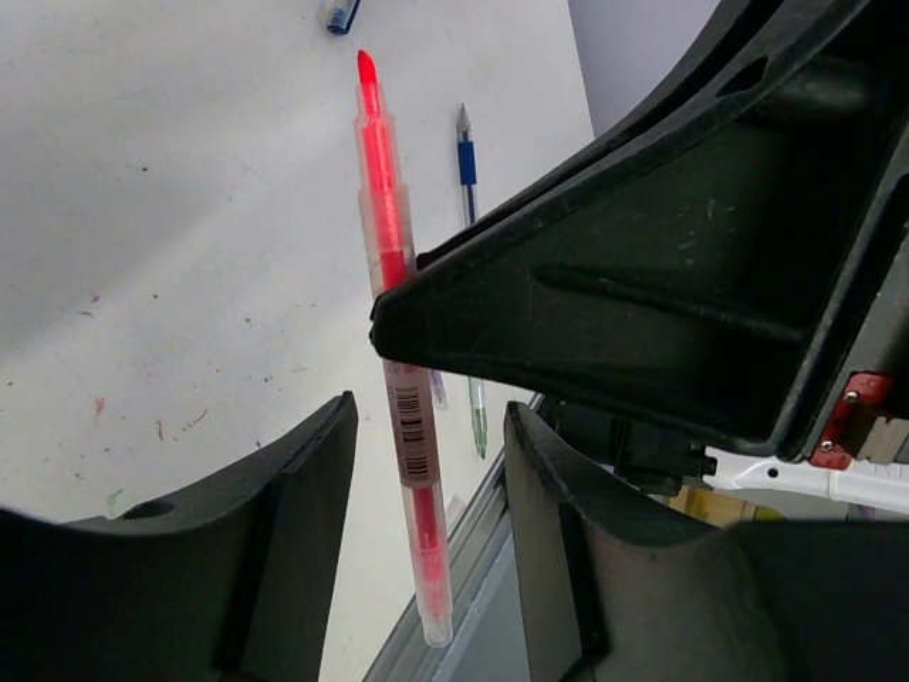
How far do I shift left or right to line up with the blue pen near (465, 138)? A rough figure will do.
11 millimeters right

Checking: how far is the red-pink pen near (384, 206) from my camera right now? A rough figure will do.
111 millimeters

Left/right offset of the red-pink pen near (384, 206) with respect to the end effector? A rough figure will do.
8 millimeters left

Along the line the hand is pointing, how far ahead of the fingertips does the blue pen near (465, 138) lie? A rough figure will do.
274 millimeters

